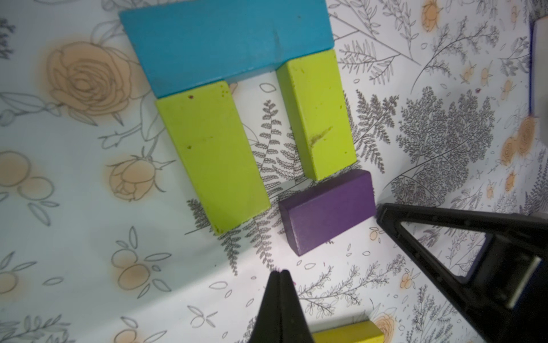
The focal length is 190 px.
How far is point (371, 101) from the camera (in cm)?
13.4
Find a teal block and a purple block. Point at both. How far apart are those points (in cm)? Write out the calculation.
Teal block: pixel (225, 45), depth ≈ 8.1 cm
Purple block: pixel (328, 212), depth ≈ 11.2 cm
Gap across the image ≈ 8.9 cm
Depth gap = 11.2 - 8.1 = 3.1 cm
Distance = √(gap across the image² + depth gap²) = √(8.9² + 3.1²) = 9.4 cm
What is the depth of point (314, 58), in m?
0.097
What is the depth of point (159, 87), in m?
0.074
